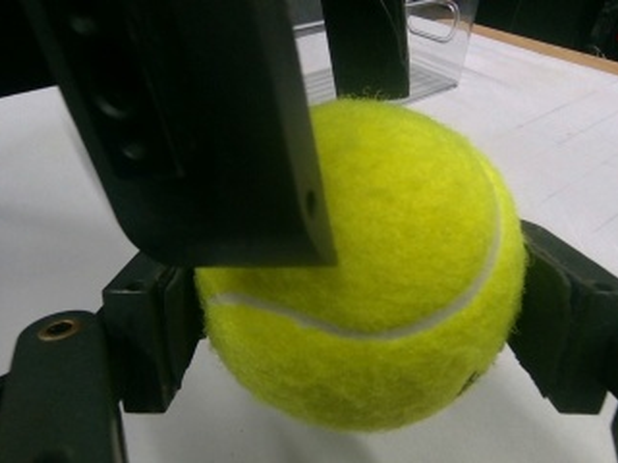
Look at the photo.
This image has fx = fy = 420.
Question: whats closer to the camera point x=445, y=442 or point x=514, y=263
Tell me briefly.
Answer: Point x=514, y=263 is closer.

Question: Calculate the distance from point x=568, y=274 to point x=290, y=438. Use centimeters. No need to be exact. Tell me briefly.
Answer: Just about 10 centimeters.

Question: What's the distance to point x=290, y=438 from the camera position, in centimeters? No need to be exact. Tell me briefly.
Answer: That's 13 centimeters.

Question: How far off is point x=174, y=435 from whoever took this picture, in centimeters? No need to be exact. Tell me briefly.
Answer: Estimated at 14 centimeters.

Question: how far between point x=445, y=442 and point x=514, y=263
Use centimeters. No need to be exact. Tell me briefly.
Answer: Around 10 centimeters, point to point.

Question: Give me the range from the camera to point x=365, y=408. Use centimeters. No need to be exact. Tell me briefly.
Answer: 6 centimeters from the camera.

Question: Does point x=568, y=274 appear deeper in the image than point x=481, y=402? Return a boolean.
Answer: false

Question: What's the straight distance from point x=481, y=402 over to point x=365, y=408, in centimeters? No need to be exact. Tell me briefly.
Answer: 11 centimeters

